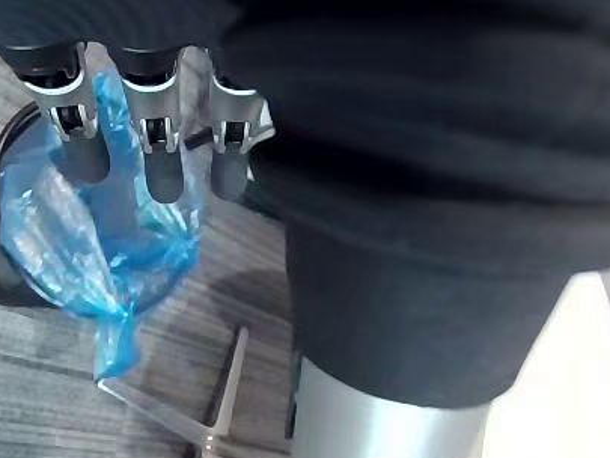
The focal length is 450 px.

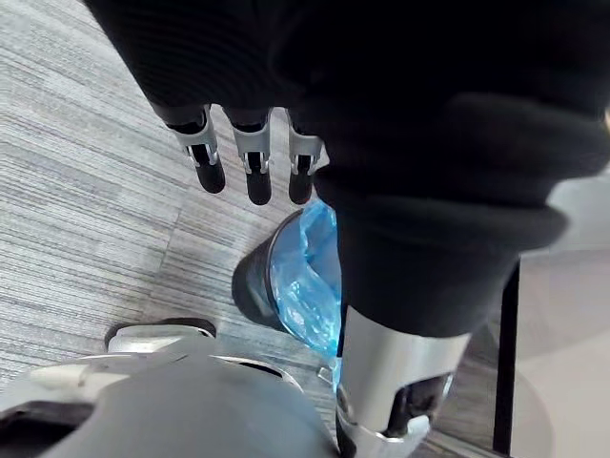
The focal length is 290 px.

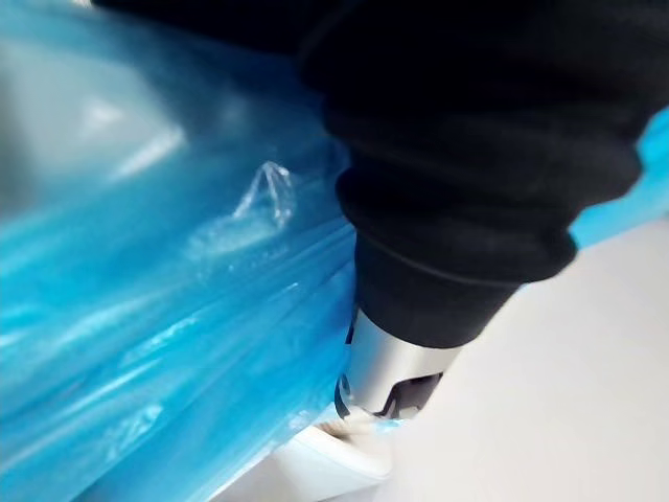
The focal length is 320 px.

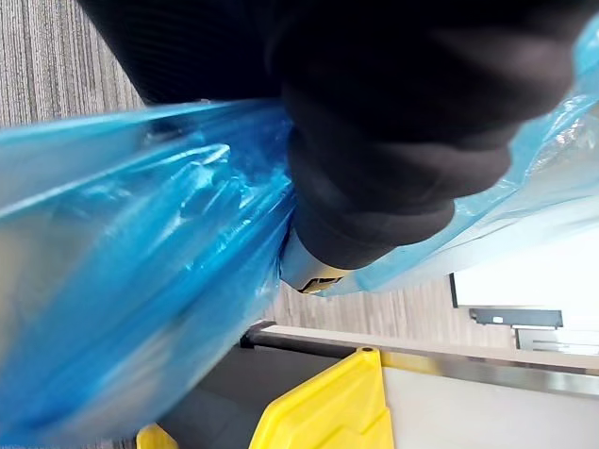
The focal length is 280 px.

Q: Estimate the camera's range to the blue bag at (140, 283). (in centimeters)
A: Roughly 8.8 cm.
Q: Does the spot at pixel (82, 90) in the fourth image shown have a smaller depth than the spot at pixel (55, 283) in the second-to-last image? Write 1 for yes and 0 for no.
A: 0
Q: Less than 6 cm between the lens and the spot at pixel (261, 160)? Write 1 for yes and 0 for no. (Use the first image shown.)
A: 0
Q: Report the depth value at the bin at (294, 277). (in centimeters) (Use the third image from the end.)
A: Roughly 39.0 cm.
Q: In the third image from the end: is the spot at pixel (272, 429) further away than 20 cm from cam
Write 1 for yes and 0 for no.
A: 0
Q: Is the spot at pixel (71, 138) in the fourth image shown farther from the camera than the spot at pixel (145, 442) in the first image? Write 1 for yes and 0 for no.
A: 0
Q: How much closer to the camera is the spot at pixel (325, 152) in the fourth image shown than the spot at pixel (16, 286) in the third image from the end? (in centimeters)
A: 39.8 cm.
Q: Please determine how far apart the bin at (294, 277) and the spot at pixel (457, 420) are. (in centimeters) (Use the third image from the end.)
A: Roughly 76.8 cm.
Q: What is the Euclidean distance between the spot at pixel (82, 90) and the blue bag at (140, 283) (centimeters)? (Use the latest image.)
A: Roughly 77.5 cm.
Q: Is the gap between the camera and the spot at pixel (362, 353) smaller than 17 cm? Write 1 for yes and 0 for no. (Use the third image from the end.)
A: 1
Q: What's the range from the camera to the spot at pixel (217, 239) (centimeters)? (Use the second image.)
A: Roughly 59.5 cm.
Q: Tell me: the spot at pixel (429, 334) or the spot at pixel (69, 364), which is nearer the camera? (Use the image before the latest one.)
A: The spot at pixel (69, 364).
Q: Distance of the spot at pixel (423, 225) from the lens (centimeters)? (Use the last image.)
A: Roughly 7.1 cm.
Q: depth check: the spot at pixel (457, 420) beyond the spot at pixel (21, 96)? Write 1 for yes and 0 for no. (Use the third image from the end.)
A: 1
